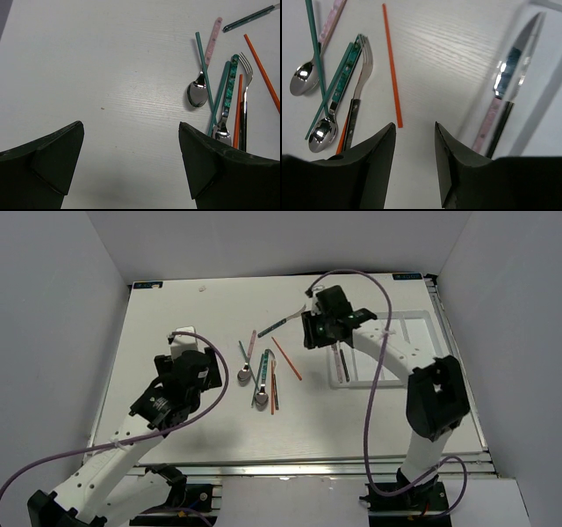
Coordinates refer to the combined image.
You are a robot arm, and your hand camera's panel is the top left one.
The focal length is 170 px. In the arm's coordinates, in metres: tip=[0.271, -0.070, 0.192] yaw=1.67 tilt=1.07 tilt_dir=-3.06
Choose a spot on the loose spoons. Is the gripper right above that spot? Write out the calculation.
Loose spoons: at (198, 92)
Spot straight below the gripper: (132, 132)
Offset right in the image ≈ 0.122 m
Offset up in the image ≈ 0.073 m
Image right, in the arm's axes = (cos(yaw), sin(yaw)) = (cos(1.67), sin(1.67)) = (-0.099, 0.995)
Image up, in the arm's axes = (-sin(yaw), cos(yaw)) = (-0.995, -0.099)
Move = offset right × image right + offset up × image up = 0.122 × (-0.099, 0.995) + 0.073 × (-0.995, -0.099) = (-0.085, 0.114) m
Goal = tip + move = (0.271, -0.070) + (-0.085, 0.114) = (0.186, 0.044) m
Distance to move = √((-0.085)² + 0.114²) = 0.142 m
Lined up (within 0.02 m)? 0.142 ≥ 0.02, so no
